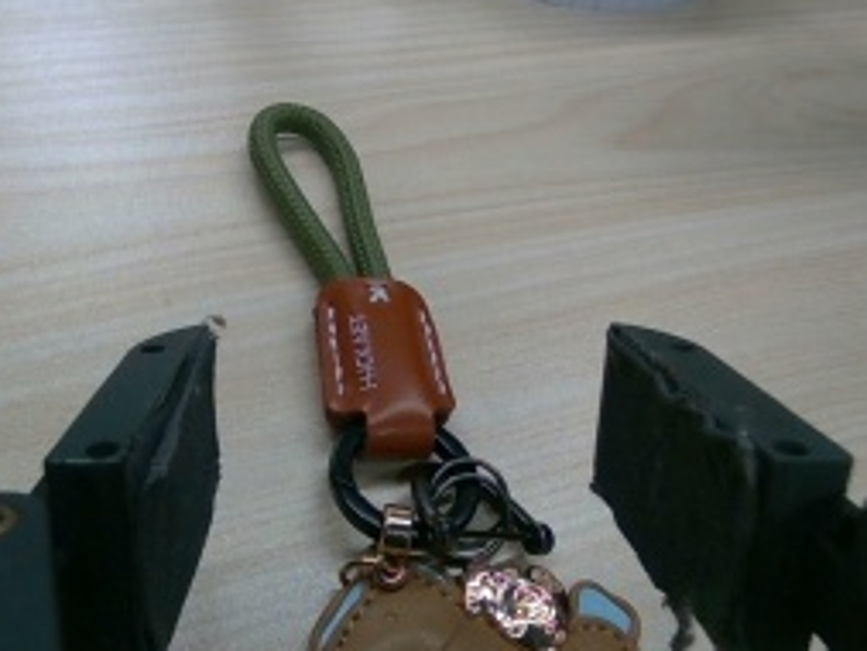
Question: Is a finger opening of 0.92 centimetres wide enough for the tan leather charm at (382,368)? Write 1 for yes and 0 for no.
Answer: 0

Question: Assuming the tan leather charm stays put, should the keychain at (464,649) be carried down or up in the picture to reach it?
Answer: up

